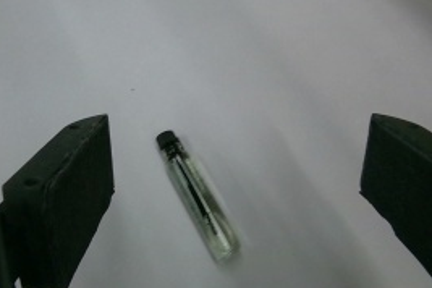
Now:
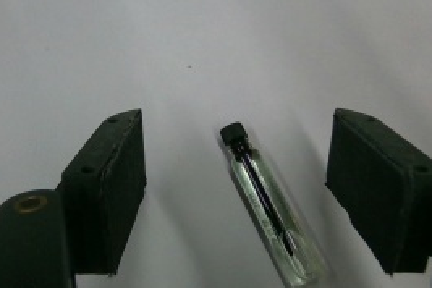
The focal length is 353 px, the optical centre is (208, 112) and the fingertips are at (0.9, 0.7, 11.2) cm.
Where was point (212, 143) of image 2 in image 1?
[152, 148]
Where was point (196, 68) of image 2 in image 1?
[139, 91]
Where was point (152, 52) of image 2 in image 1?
[100, 78]
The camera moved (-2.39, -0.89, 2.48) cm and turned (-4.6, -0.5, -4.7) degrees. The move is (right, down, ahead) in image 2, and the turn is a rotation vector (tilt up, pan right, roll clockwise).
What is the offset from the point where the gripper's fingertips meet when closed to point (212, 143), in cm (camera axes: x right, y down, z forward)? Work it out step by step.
Same point in image 1: (152, 148)
Lens distortion: small
Corrected for the turn = (152, 148) rotated by (4.6, 0.5, 4.7) degrees = (154, 115)
Shift in x = 154 - 212 = -58 px
Pixels from centre = 154 - 208 = -54 px
Depth = (focal length * move right - pixels from centre * move ahead) / shift = (353 * (-2.39) - (-54) * 2.48) / (-58) = (-843.67 - (-133.92)) / (-58) = -709.75 / (-58) = 12.2 cm
Right of the camera = (x - centre x) * depth / focal length = (212 - 208) * 12.2 / 353 = 0.1 cm
Down from the camera = (y - centre y) * depth / focal length = (143 - 112) * 12.2 / 353 = 1.1 cm
Offset = (right, down, depth) - fingertips = (0.1, 1.1, 12.2) - (0.9, 0.7, 11.2) = (-0.8, 0.4, 1.0) cm
Is that point where the fingertips would close? maybe
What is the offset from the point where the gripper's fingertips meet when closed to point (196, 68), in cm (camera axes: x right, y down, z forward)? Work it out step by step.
Same point in image 1: (139, 91)
Lens distortion: small
Corrected for the turn = (139, 91) rotated by (4.6, 0.5, 4.7) degrees = (145, 57)
Shift in x = 145 - 196 = -51 px
Pixels from centre = 145 - 208 = -63 px
Depth = (focal length * move right - pixels from centre * move ahead) / shift = (353 * (-2.39) - (-63) * 2.48) / (-51) = (-843.67 - (-156.24)) / (-51) = -687.43 / (-51) = 13.5 cm
Right of the camera = (x - centre x) * depth / focal length = (196 - 208) * 13.5 / 353 = -0.5 cm
Down from the camera = (y - centre y) * depth / focal length = (68 - 112) * 13.5 / 353 = -1.7 cm
Offset = (right, down, depth) - fingertips = (-0.5, -1.7, 13.5) - (0.9, 0.7, 11.2) = (-1.4, -2.4, 2.3) cm
Is that point where the fingertips would close? no
